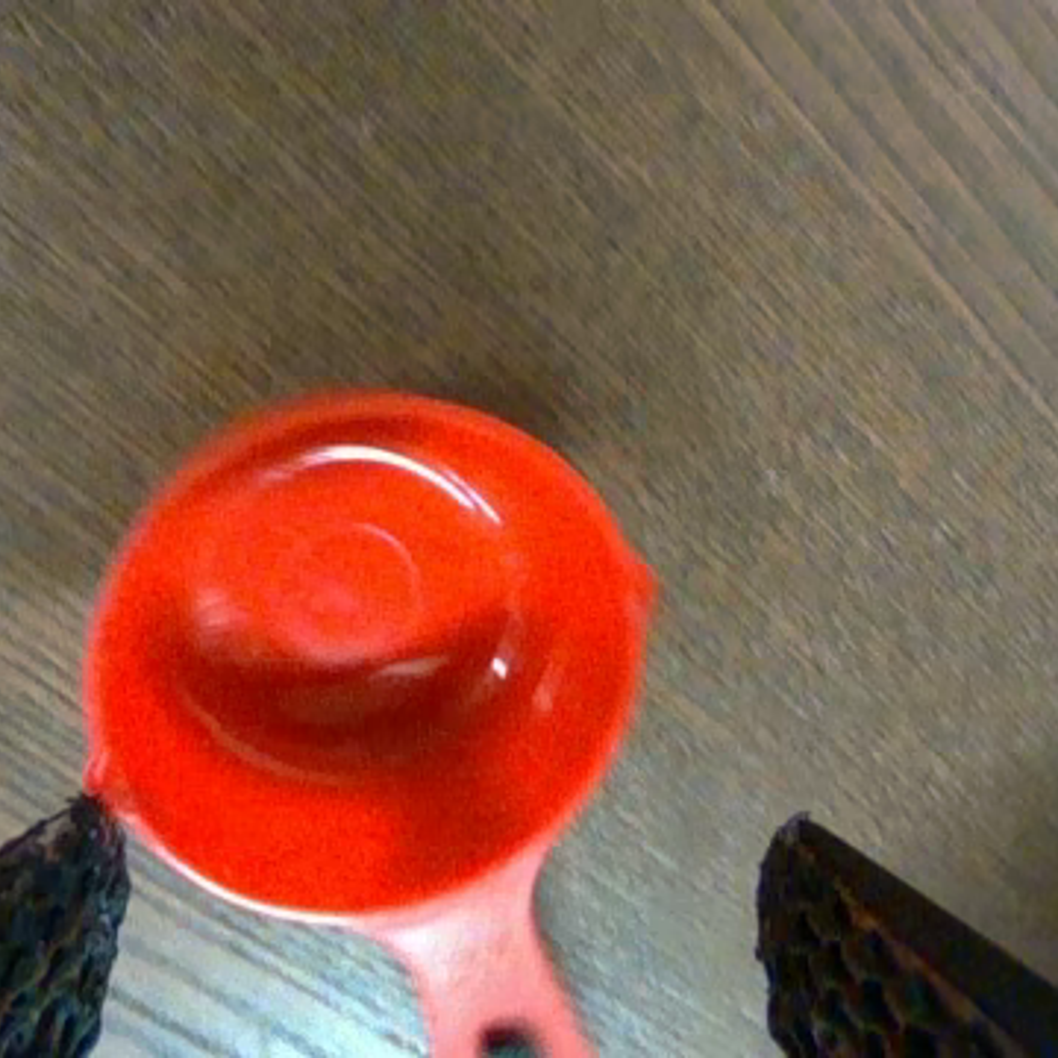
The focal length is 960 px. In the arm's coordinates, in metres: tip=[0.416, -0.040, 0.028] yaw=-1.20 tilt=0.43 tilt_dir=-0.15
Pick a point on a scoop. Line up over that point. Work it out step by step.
Scoop: pixel (362, 650)
Spot straight below the gripper: (398, 767)
Error right in the picture ≈ -0.005 m
Error up in the picture ≈ 0.015 m
Picture right, in the arm's axes = (cos(yaw), sin(yaw)) = (cos(-1.20), sin(-1.20)) = (0.362, -0.932)
Picture up, in the arm's axes = (-sin(yaw), cos(yaw)) = (0.932, 0.362)
Move = error right × picture right + error up × picture up = -0.005 × (0.362, -0.932) + 0.015 × (0.932, 0.362) = (0.012, 0.010) m
New position = tip + move = (0.416, -0.040) + (0.012, 0.010) = (0.428, -0.030) m
Length of the move = √(0.012² + 0.010²) = 0.016 m
Lined up before moving (within 0.02 m)? 0.016 < 0.02, so yes
